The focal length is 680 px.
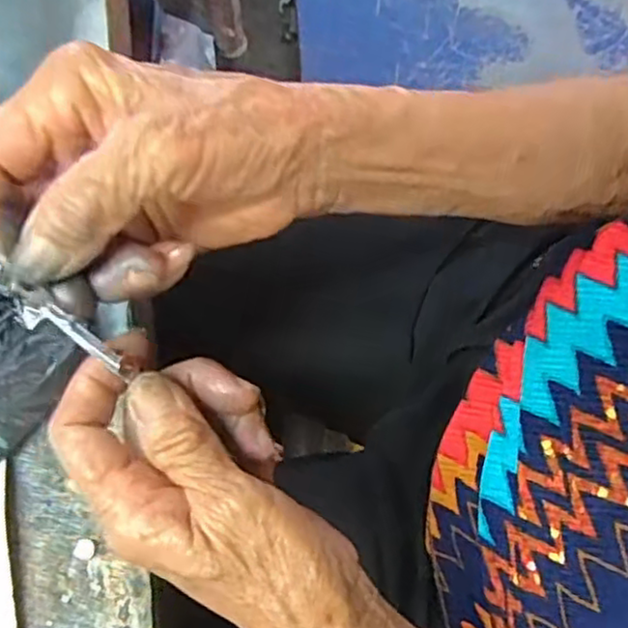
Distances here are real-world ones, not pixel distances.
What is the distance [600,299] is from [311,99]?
0.449 ft

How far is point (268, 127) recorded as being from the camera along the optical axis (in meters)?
0.22

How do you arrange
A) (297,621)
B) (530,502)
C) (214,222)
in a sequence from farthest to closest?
(530,502) → (214,222) → (297,621)

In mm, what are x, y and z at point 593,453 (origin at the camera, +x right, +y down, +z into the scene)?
(109, 55, 256)

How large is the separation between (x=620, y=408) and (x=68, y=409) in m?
0.20

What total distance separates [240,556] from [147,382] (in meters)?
0.06

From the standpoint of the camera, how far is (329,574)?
0.20 meters

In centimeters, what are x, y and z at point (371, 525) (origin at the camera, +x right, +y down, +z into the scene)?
(3.3, 12.1, 37.2)

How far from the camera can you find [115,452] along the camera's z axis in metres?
0.21

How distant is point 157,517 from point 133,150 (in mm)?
106

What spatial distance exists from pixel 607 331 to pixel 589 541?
0.08 m

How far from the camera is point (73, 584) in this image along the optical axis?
10.70 inches

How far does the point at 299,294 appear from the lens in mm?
429

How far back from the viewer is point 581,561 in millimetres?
245

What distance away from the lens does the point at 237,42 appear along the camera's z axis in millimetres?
999

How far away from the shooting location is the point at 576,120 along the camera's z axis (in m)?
0.29

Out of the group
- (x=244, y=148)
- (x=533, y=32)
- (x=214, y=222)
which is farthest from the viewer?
(x=533, y=32)

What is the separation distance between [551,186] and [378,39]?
2.573 ft

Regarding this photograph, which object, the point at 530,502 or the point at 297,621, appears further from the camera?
the point at 530,502

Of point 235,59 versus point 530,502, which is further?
point 235,59

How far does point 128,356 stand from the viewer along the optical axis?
22.0cm

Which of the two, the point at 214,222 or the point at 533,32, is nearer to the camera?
the point at 214,222

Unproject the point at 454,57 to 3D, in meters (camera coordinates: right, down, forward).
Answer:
(0.194, -0.341, 0.991)
